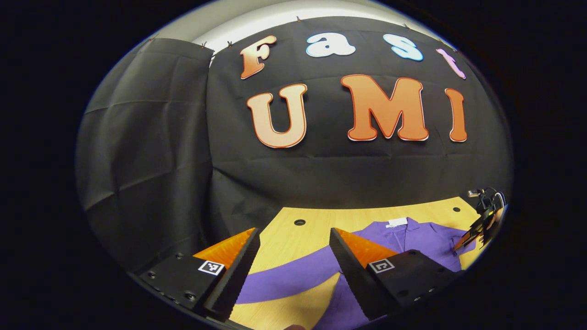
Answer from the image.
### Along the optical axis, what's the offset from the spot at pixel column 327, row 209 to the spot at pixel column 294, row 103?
Close to -18 centimetres.

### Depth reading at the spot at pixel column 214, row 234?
Maybe 80 centimetres.

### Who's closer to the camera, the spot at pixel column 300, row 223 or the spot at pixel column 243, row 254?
The closer one is the spot at pixel column 243, row 254.

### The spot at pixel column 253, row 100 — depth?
About 71 centimetres.

